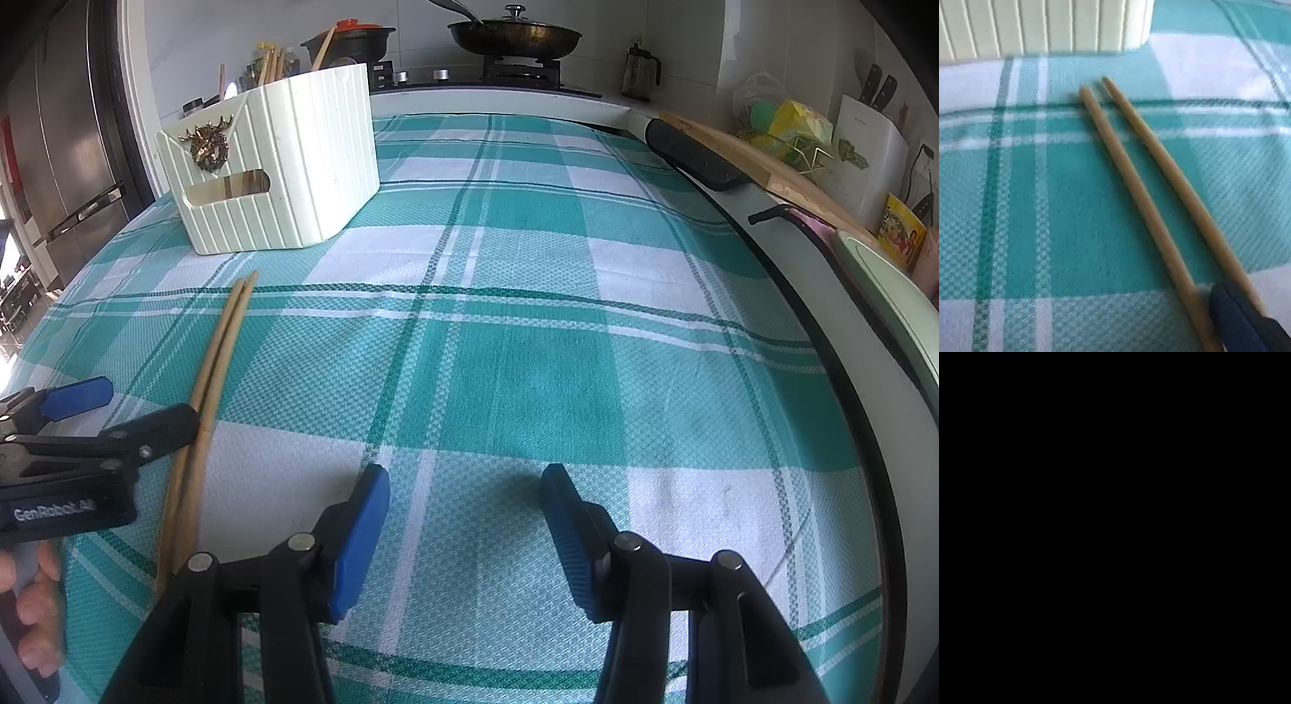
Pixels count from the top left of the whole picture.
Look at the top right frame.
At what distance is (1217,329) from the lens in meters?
0.103

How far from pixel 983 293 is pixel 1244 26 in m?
0.274

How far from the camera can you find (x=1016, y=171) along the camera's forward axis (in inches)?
5.48

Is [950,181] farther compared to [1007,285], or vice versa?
[950,181]

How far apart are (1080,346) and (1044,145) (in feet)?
0.295

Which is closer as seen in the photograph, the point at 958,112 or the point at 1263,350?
the point at 1263,350

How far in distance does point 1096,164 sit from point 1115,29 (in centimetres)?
9.1

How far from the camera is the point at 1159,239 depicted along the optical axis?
0.124 meters

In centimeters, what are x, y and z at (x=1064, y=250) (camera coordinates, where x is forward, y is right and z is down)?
(12.0, -1.9, 2.8)

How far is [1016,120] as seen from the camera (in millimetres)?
157

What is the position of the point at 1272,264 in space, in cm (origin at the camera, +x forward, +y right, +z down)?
(12.4, 6.7, 3.6)

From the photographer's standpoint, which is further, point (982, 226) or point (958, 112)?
point (958, 112)

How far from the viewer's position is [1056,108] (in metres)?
0.165

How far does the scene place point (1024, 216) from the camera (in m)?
0.127

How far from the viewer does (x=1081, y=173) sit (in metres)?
0.142

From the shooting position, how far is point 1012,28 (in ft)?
0.565

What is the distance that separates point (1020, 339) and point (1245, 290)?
0.085m
